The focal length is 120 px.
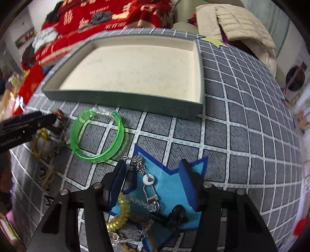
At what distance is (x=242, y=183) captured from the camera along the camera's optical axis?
10.9 cm

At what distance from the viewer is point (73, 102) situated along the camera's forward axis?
0.17 m

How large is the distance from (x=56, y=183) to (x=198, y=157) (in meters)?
0.19

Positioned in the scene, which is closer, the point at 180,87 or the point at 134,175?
the point at 134,175

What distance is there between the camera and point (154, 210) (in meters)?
0.10

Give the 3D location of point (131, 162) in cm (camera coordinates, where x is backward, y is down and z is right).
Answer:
(-12.8, 3.3, -2.2)

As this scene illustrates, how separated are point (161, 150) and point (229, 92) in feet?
0.53

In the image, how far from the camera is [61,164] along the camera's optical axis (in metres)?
0.13

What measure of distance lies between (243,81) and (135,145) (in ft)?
0.85

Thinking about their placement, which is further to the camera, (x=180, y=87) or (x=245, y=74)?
(x=245, y=74)

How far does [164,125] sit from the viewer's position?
5.74 inches

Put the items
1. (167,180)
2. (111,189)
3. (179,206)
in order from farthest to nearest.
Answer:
(167,180), (179,206), (111,189)

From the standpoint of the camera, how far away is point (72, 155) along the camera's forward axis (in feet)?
0.43

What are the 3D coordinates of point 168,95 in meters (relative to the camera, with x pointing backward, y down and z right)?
(-0.164, -0.054, 0.024)

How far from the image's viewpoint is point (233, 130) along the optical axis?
13.9 cm

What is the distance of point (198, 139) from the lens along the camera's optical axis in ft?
0.45

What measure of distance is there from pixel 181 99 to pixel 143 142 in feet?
0.27
